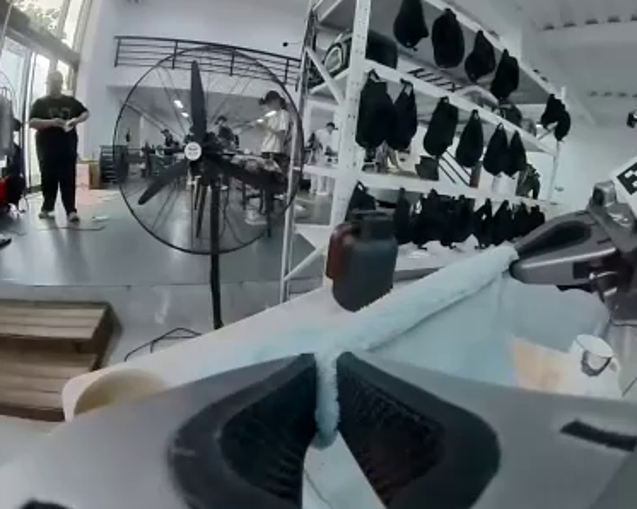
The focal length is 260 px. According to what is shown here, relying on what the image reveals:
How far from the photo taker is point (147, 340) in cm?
134.2

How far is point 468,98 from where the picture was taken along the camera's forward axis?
4.268ft

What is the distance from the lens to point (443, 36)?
2.646 feet

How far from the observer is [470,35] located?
2.978ft

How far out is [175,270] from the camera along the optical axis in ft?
5.123

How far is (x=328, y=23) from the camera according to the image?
1104mm

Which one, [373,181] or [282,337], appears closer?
[282,337]

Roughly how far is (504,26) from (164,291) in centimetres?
356.1

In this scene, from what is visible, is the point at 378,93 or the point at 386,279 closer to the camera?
the point at 386,279

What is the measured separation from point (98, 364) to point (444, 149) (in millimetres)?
1967

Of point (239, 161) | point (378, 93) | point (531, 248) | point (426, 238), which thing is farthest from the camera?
point (426, 238)

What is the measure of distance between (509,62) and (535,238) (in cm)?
146.4

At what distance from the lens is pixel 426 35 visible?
777mm

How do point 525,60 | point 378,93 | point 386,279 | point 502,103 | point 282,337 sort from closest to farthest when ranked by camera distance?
point 282,337 < point 386,279 < point 378,93 < point 502,103 < point 525,60

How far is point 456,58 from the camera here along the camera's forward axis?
0.848 meters

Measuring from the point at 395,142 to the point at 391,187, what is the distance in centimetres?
18.1

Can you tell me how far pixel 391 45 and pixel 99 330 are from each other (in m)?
2.022

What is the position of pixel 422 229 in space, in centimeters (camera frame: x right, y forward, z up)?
(47.8, 113.0, 10.8)

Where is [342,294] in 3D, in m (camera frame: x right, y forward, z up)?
(0.052, 0.567, -0.089)

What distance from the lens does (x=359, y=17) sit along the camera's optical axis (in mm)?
707

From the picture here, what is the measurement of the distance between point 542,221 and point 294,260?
1850 millimetres

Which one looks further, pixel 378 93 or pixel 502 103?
pixel 502 103

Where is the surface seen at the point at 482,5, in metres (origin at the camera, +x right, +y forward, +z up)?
(1.433, 1.387, 2.103)
